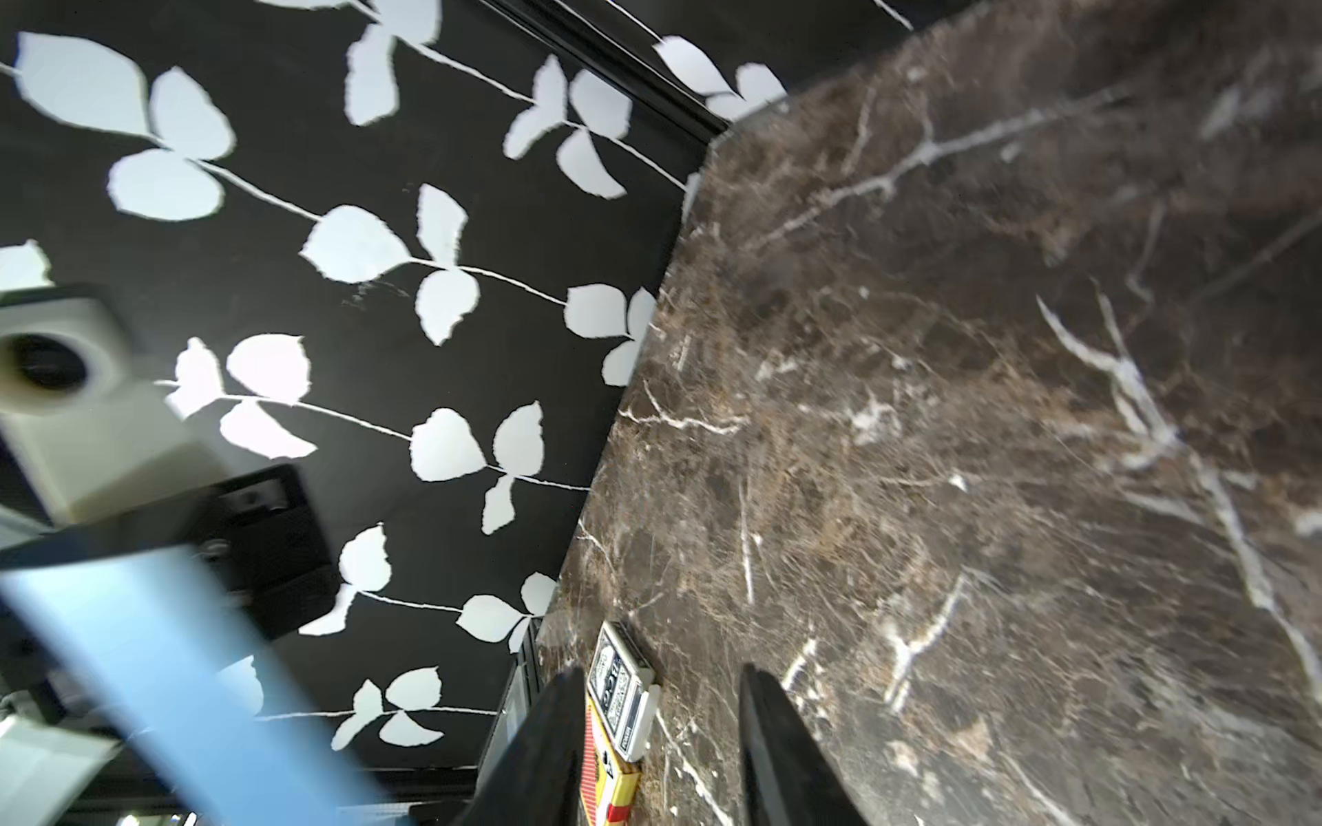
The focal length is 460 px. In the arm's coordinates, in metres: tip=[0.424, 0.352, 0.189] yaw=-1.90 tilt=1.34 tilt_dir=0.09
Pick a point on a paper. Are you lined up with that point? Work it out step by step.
Paper: at (142, 645)
Going straight down, the gripper lands at: (1075, 736)
Gap right in the picture ≈ -0.134 m
Gap up in the picture ≈ 0.019 m
Picture right, in the arm's axes = (cos(yaw), sin(yaw)) = (cos(-1.90), sin(-1.90)) = (-0.323, -0.946)
Picture up, in the arm's axes = (-sin(yaw), cos(yaw)) = (0.946, -0.323)
Move = gap right × picture right + gap up × picture up = -0.134 × (-0.323, -0.946) + 0.019 × (0.946, -0.323) = (0.061, 0.121) m
Target = tip + move = (0.424, 0.352) + (0.061, 0.121) = (0.485, 0.473) m
Distance to move = √(0.061² + 0.121²) = 0.136 m
Lined up (within 0.02 m)? 0.136 ≥ 0.02, so no
